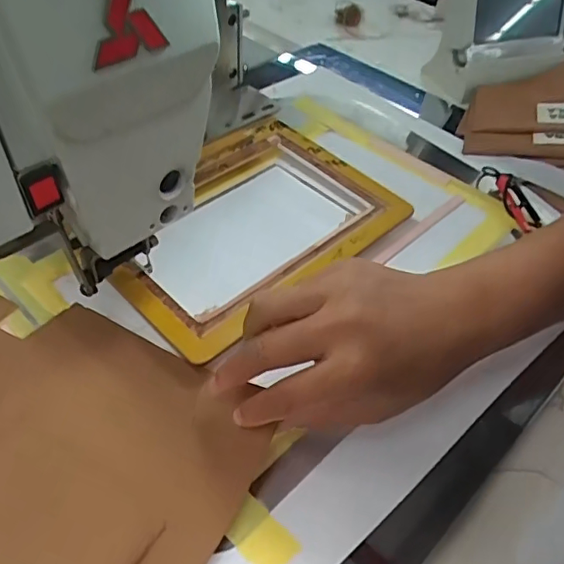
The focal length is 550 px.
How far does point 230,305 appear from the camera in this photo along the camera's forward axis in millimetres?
370

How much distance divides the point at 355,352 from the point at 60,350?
0.200 meters

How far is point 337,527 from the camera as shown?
0.293 metres

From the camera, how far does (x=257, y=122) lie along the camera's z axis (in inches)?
19.96

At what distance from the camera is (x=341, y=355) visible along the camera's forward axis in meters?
0.266

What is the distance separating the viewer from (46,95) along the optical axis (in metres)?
0.228

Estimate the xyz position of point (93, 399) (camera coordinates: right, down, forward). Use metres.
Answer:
(-0.112, 0.070, 0.327)

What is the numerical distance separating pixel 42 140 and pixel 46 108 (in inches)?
0.62

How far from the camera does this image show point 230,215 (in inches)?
18.31

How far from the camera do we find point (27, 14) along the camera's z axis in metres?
0.206

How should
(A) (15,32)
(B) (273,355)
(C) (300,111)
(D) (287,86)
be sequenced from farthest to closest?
(D) (287,86), (C) (300,111), (B) (273,355), (A) (15,32)

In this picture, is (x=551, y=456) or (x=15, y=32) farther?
(x=551, y=456)

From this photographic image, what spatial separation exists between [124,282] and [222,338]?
83mm

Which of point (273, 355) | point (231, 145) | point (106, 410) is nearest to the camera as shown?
point (273, 355)

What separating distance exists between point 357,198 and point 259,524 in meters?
0.273

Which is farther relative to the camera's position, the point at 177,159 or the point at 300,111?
the point at 300,111

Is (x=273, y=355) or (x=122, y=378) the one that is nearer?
(x=273, y=355)

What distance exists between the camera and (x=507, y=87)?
2.077ft

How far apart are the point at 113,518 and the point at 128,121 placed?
0.659 ft

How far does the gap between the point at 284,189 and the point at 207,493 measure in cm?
27.8

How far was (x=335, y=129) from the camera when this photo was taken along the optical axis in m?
0.559

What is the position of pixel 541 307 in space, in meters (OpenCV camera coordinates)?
(0.150, 0.015, 0.317)

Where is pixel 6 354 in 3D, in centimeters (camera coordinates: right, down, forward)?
(-17.6, 4.6, 35.0)
